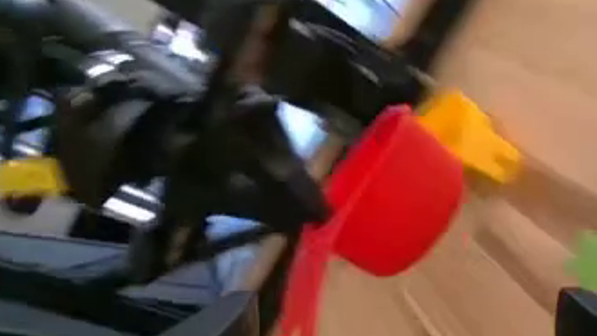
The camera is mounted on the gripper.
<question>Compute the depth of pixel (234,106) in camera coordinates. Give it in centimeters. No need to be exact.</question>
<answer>30</answer>
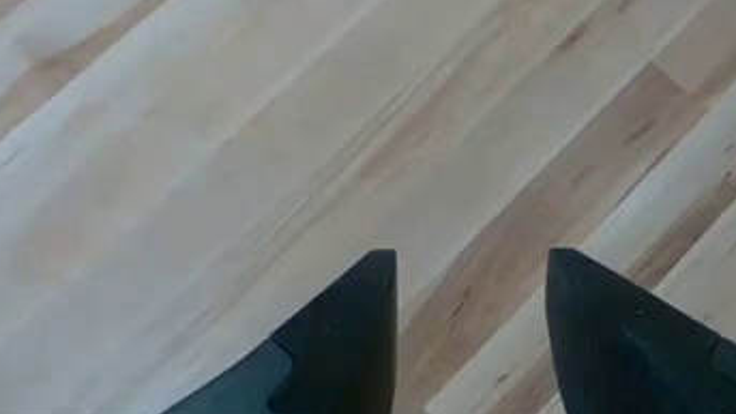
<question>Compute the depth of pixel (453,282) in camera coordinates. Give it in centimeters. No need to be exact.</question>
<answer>38</answer>
